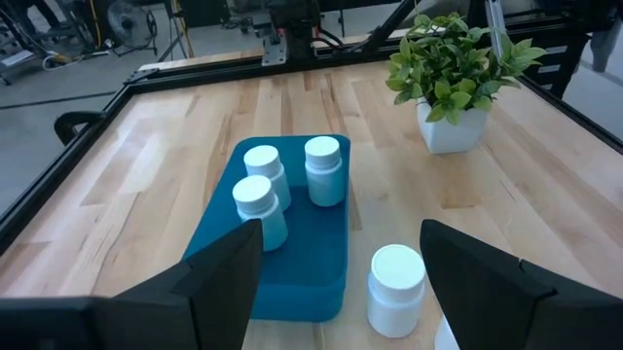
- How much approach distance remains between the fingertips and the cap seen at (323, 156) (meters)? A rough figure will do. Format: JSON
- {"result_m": 0.21}
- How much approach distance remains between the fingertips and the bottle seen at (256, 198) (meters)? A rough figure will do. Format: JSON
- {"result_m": 0.16}
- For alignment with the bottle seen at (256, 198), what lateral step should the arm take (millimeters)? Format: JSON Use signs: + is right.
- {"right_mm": -61}
